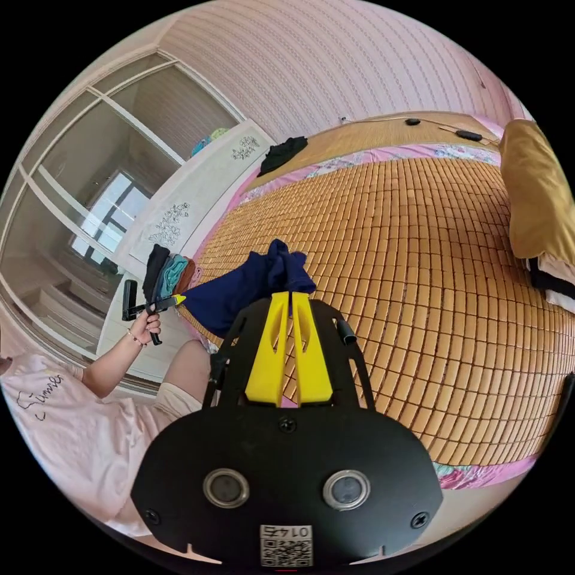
how far away is pixel (418, 294) from the camera in this shot
Measure in cm. Leave out the unit. -> 21.2
Where along the depth axis is pixel (421, 269), counting from the camera (cm)? Leave out the unit. -> 22.5
What distance is pixel (310, 218) from the camera at (cm)? Leave out the unit. -> 46.1
